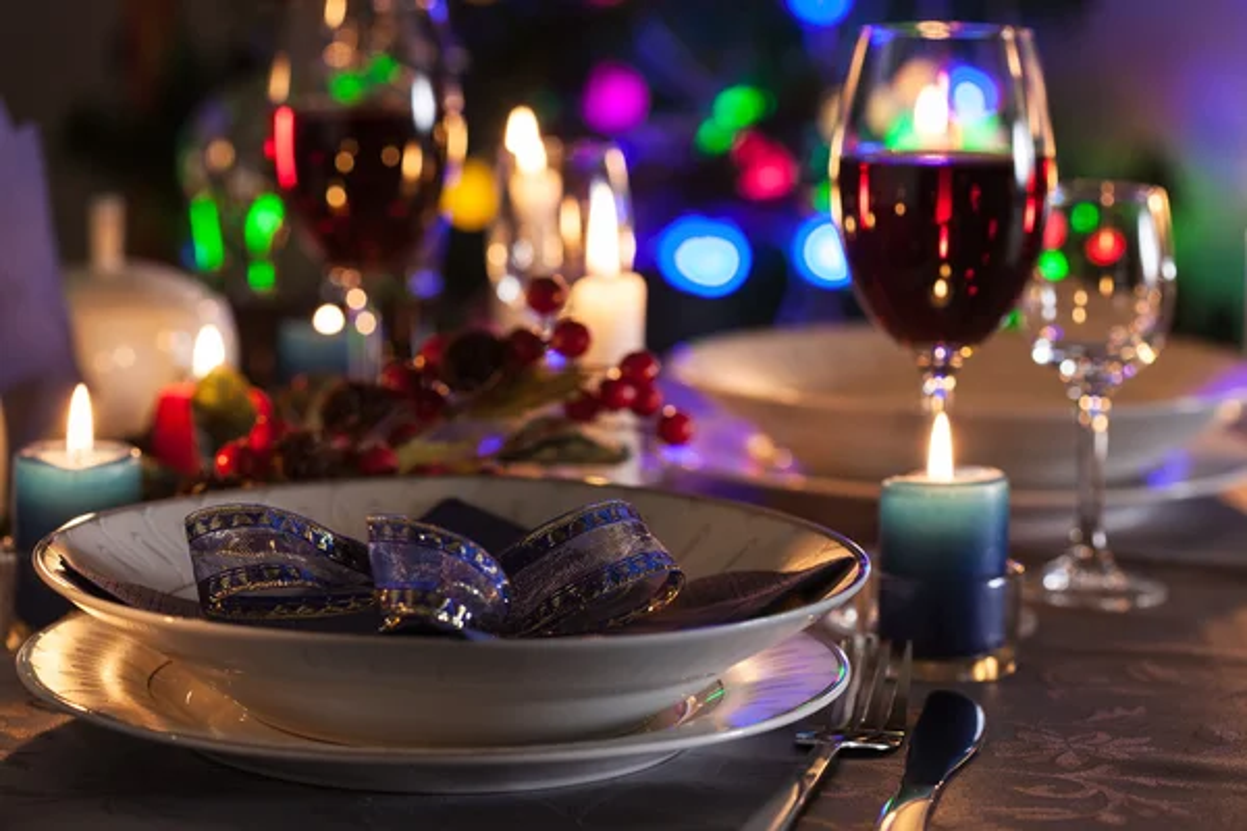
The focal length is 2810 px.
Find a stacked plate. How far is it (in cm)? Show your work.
Location: (431, 678)
Opposite edges: (19, 659), (842, 659)
Apparent span = 842 − 19 = 823 px
Real span ≈ 24.0 cm
Depth = focal length × real span / apparent span = 2810 × 24.0 / 823 = 81.9 cm
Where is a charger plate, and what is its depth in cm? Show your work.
Location: (254, 746)
Opposite edges: (30, 690), (828, 703)
Apparent span = √((828 − 30)² + (703 − 690)²) = 798 px
Real span ≈ 23.8 cm
Depth = focal length × real span / apparent span = 2810 × 23.8 / 798 = 83.8 cm
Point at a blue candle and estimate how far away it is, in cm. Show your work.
Location: (944, 555)
Opposite edges: (944, 414), (944, 657)
Apparent span = 657 − 414 = 243 px
Real span ≈ 8.6 cm
Depth = focal length × real span / apparent span = 2810 × 8.6 / 243 = 99.4 cm
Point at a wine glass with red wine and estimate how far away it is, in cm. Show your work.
Location: (940, 185)
Opposite edges: (936, 410), (948, 23)
Apparent span = √((948 − 936)² + (410 − 23)²) = 387 px
Real span ≈ 14.7 cm
Depth = focal length × real span / apparent span = 2810 × 14.7 / 387 = 106.7 cm
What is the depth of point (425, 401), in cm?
105.1
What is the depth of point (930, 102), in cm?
107.8
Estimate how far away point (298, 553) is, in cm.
85.2
